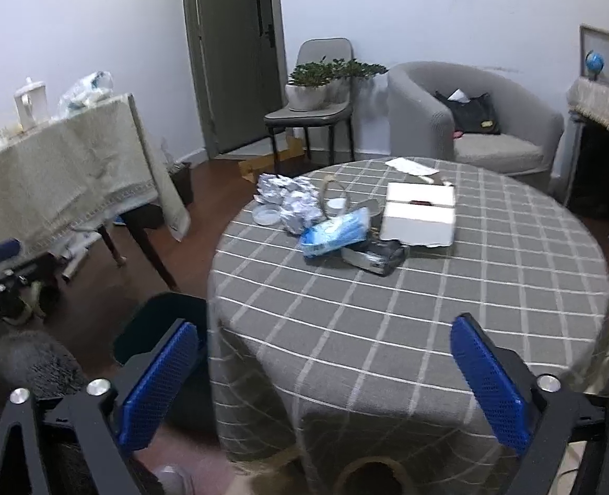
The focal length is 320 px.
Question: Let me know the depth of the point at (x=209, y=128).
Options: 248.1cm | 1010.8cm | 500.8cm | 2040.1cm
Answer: 248.1cm

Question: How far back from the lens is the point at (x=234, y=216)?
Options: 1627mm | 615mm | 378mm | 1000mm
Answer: 1627mm

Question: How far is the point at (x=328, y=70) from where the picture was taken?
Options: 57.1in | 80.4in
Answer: 57.1in

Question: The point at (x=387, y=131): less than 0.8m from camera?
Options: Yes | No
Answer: No

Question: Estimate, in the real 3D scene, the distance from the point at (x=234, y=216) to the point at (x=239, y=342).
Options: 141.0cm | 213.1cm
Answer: 141.0cm

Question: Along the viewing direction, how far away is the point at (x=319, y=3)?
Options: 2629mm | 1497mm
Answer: 1497mm

